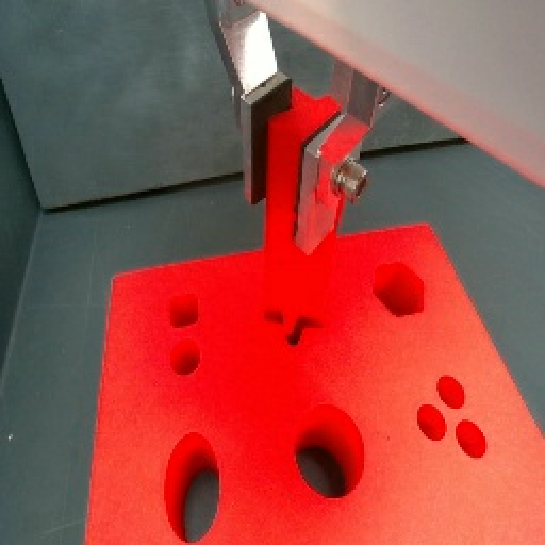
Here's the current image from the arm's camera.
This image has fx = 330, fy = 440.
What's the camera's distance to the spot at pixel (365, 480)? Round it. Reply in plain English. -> Estimated at 16 cm.
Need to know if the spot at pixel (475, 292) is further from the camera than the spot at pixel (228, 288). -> Yes.
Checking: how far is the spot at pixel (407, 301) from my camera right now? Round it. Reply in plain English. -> That's 24 cm.
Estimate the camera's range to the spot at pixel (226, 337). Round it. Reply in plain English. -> Estimated at 20 cm.
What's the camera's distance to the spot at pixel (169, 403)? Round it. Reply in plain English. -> 18 cm.
